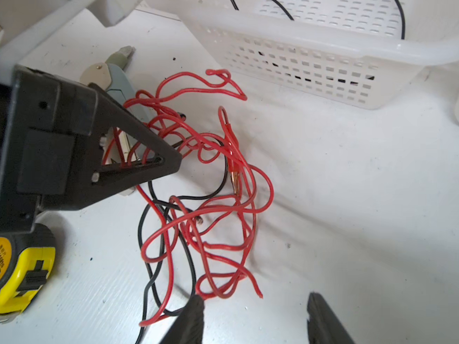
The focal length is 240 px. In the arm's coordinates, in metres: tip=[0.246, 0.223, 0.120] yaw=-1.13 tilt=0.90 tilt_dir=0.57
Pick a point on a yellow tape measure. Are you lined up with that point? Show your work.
Yellow tape measure: at (13, 263)
Where the gripper would land if it went straight down: (274, 296)
Gap right in the picture: about -0.228 m
Gap up in the picture: about 0.026 m
Picture right, in the arm's axes = (cos(yaw), sin(yaw)) = (cos(-1.13), sin(-1.13)) = (0.427, -0.904)
Picture up, in the arm's axes = (-sin(yaw), cos(yaw)) = (0.904, 0.427)
Move = gap right * picture right + gap up * picture up = -0.228 * (0.427, -0.904) + 0.026 * (0.904, 0.427) = (-0.074, 0.217) m
New position = tip + move = (0.246, 0.223) + (-0.074, 0.217) = (0.172, 0.440) m
Length of the move = sqrt((-0.074)^2 + 0.217^2) = 0.229 m
Lined up (within 0.02 m)? 0.229 >= 0.02, so no
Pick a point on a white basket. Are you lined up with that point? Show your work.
White basket: at (334, 7)
Where the gripper would land if it went straight down: (274, 296)
Gap right in the picture: about 0.086 m
Gap up in the picture: about 0.304 m
Picture right, in the arm's axes = (cos(yaw), sin(yaw)) = (cos(-1.13), sin(-1.13)) = (0.427, -0.904)
Picture up, in the arm's axes = (-sin(yaw), cos(yaw)) = (0.904, 0.427)
Move = gap right * picture right + gap up * picture up = 0.086 * (0.427, -0.904) + 0.304 * (0.904, 0.427) = (0.312, 0.052) m
New position = tip + move = (0.246, 0.223) + (0.312, 0.052) = (0.558, 0.275) m
Length of the move = sqrt(0.312^2 + 0.052^2) = 0.316 m
Lined up (within 0.02 m)? 0.316 >= 0.02, so no
